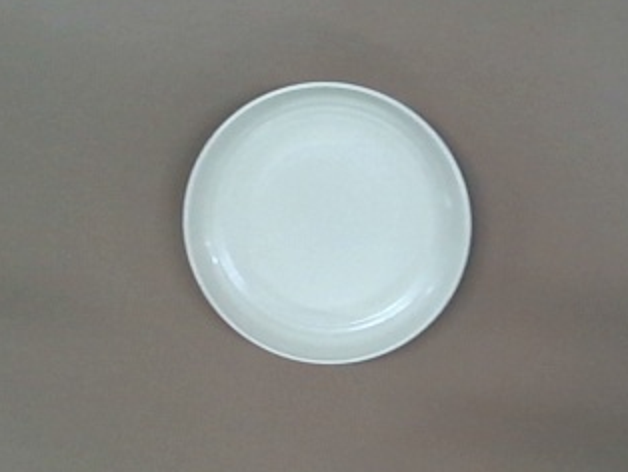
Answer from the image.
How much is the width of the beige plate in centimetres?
20.1 cm
